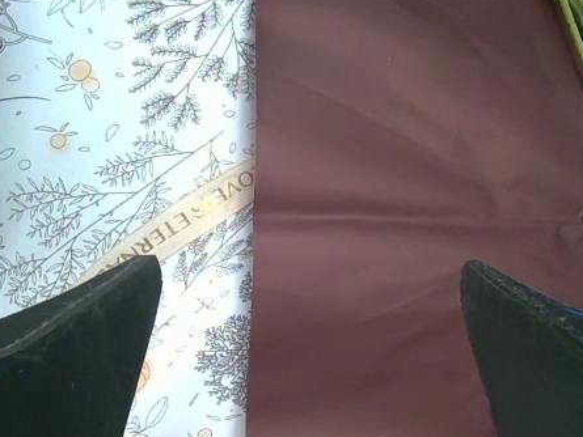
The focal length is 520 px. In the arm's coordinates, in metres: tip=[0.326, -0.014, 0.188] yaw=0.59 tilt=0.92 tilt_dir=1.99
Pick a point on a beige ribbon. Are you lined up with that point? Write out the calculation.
Beige ribbon: at (206, 208)
Spot straight below the gripper: (249, 242)
Gap right in the picture ≈ -0.026 m
Gap up in the picture ≈ 0.020 m
Picture right, in the arm's axes = (cos(yaw), sin(yaw)) = (cos(0.59), sin(0.59)) = (0.831, 0.556)
Picture up, in the arm's axes = (-sin(yaw), cos(yaw)) = (-0.556, 0.831)
Move = gap right × picture right + gap up × picture up = -0.026 × (0.831, 0.556) + 0.020 × (-0.556, 0.831) = (-0.033, 0.002) m
New position = tip + move = (0.326, -0.014) + (-0.033, 0.002) = (0.293, -0.012) m
Length of the move = √((-0.033)² + 0.002²) = 0.033 m
Lined up (within 0.02 m)? 0.033 ≥ 0.02, so no
